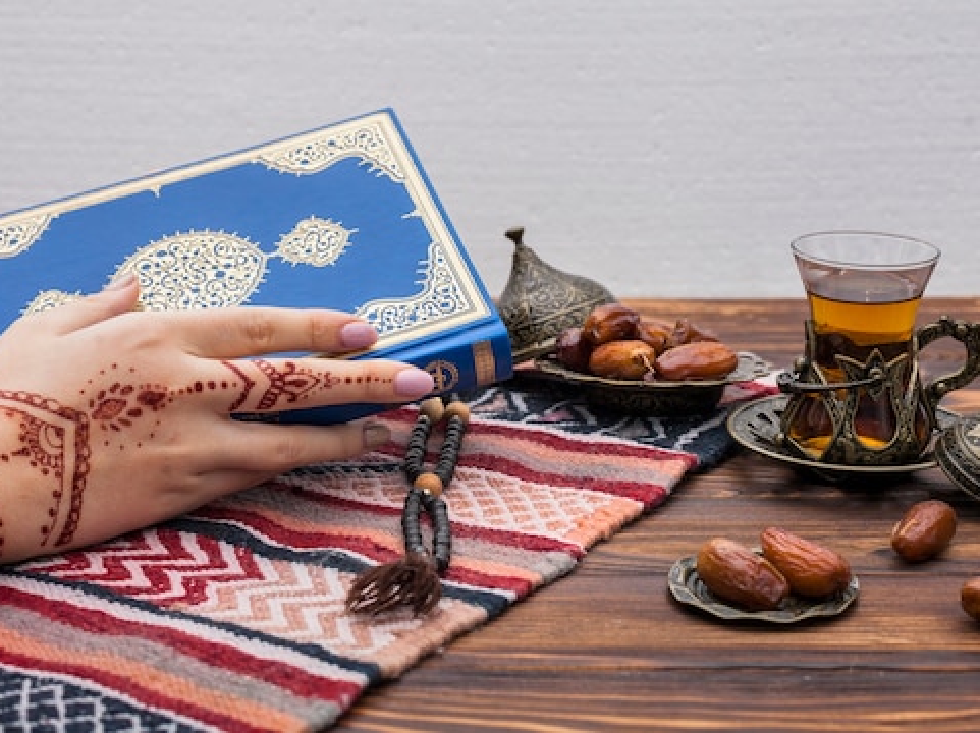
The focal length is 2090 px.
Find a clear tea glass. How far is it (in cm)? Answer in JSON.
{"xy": [868, 351], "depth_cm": 89.6}
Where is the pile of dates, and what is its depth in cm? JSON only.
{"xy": [642, 347], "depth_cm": 97.9}
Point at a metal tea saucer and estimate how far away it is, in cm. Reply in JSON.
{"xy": [773, 446], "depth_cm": 91.7}
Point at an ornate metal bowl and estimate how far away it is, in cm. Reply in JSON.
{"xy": [652, 389], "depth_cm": 96.6}
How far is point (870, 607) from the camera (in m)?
0.785
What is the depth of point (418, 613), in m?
0.770
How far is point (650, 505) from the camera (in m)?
0.876
